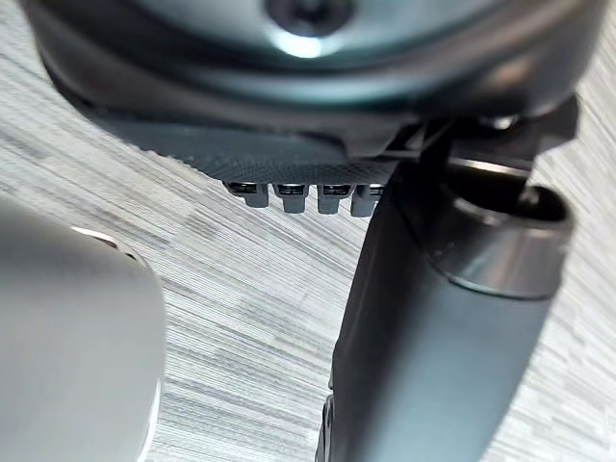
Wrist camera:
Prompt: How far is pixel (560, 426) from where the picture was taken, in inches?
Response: 32.8 inches, roughly.

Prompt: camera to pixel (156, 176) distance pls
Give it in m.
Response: It's about 0.486 meters away.

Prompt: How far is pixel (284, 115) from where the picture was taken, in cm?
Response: Depth: 4.4 centimeters.

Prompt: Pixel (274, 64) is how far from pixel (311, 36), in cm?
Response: They're about 0.6 centimeters apart.

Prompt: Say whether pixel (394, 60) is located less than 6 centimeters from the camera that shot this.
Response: Yes.

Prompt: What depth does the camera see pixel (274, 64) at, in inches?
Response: Looks like 1.5 inches.

